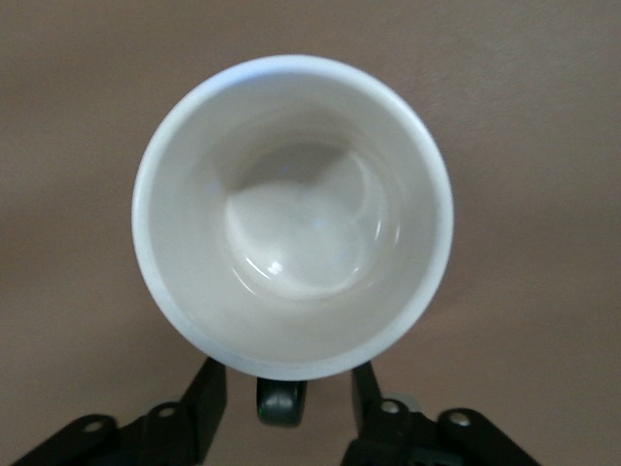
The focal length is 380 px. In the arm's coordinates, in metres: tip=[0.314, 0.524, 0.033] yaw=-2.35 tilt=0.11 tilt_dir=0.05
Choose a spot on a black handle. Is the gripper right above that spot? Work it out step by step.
Black handle: at (280, 403)
Spot straight below the gripper: (287, 371)
Error right in the picture ≈ 0.001 m
Error up in the picture ≈ -0.004 m
Picture right, in the arm's axes = (cos(yaw), sin(yaw)) = (cos(-2.35), sin(-2.35)) = (-0.703, -0.711)
Picture up, in the arm's axes = (-sin(yaw), cos(yaw)) = (0.711, -0.703)
Move = error right * picture right + error up * picture up = 0.001 * (-0.703, -0.711) + (-0.004) * (0.711, -0.703) = (-0.004, 0.002) m
Goal = tip + move = (0.314, 0.524) + (-0.004, 0.002) = (0.310, 0.526) m
Distance to move = sqrt((-0.004)^2 + 0.002^2) = 0.004 m
Lined up (within 0.02 m)? 0.004 < 0.02, so yes
